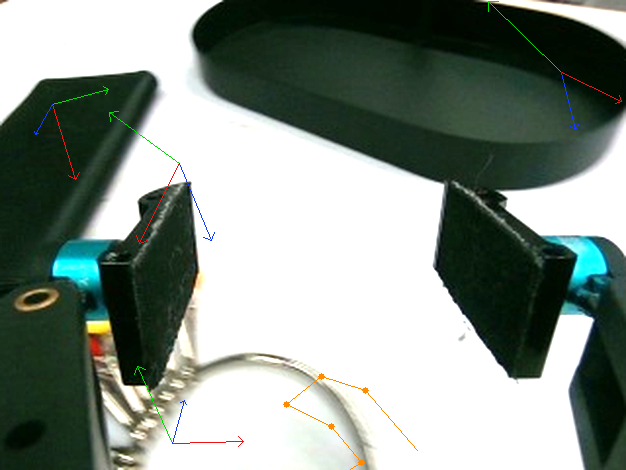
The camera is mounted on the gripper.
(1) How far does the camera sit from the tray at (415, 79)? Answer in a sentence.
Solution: Measured from the camera, the tray at (415, 79) is 29.5 centimetres away.
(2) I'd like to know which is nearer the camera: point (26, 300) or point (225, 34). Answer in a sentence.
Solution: Of point (26, 300) and point (225, 34), the one in front from the camera's view is point (26, 300).
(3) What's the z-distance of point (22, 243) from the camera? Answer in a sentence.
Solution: Looking through the camera, point (22, 243) is about 19.2 centimetres away.
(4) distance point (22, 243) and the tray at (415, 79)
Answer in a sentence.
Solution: The Euclidean distance from point (22, 243) to the tray at (415, 79) measures 25.7 centimetres.
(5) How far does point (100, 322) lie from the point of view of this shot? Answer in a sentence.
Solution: The z-distance from the camera to point (100, 322) is 8.1 centimetres.
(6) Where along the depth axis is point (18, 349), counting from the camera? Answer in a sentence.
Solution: Point (18, 349) lies at roughly 5.8 centimetres from the camera.
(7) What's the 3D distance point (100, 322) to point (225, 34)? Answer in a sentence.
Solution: The estimated distance from point (225, 34) to point (100, 322) is 33.3 centimetres.
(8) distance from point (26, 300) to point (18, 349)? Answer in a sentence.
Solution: In the real scene, point (26, 300) and point (18, 349) are separated by 1.5 centimetres, point to point.
